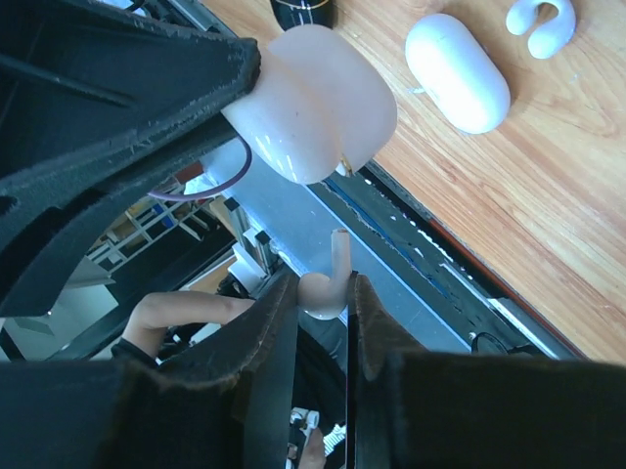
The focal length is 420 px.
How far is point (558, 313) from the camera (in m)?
0.309
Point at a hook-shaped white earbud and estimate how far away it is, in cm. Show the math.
Position in the image: (553, 34)
Endpoints: (508, 29), (574, 29)
Apparent size = 574 - 508 = 66 px
True size ≈ 2.7 cm
Depth = focal length × true size / apparent size = 420 × 2.7 / 66 = 17.2 cm
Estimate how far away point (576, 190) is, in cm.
22.5
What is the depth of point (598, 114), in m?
0.189
